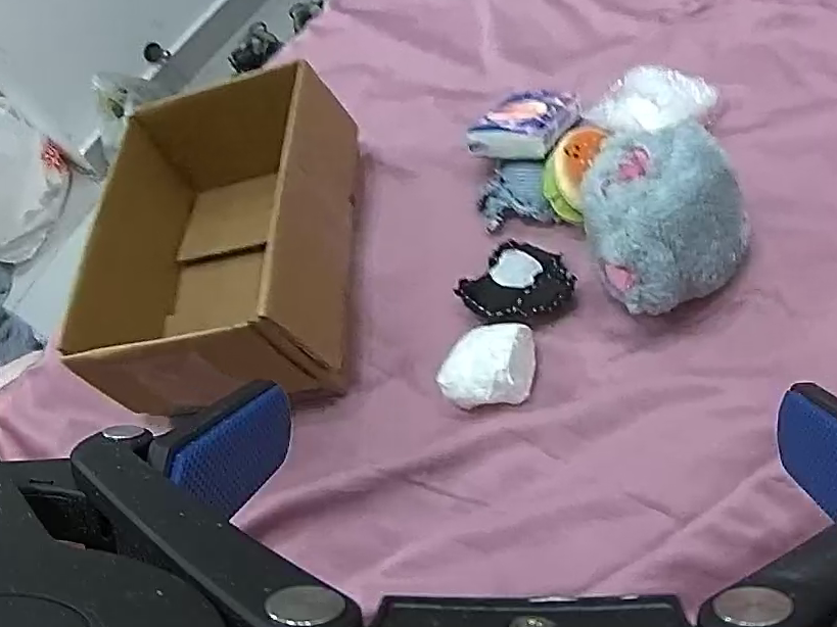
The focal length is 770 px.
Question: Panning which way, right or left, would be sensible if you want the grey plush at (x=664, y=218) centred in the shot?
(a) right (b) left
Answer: a

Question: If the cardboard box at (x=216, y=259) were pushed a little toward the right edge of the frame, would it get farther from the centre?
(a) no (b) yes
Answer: a

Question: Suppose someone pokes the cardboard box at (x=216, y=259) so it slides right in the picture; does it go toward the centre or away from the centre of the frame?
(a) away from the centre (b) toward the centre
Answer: b

